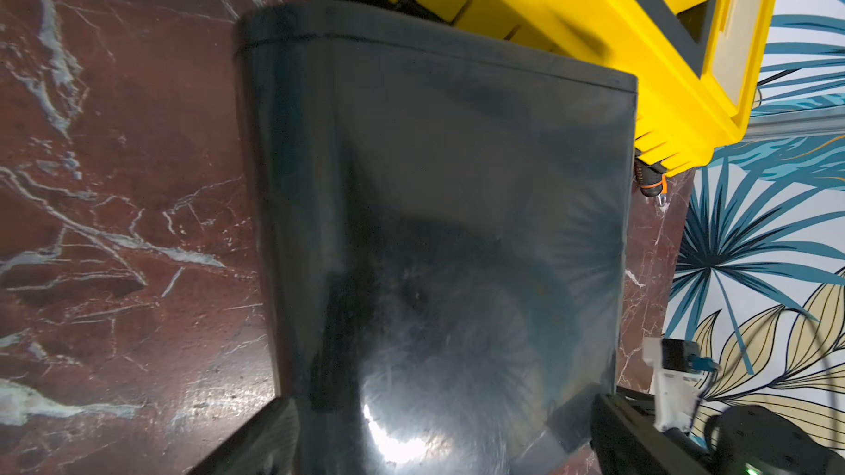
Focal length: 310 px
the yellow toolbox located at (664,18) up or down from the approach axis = Up
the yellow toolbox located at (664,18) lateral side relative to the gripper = Right
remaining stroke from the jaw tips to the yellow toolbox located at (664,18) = 15.4 cm
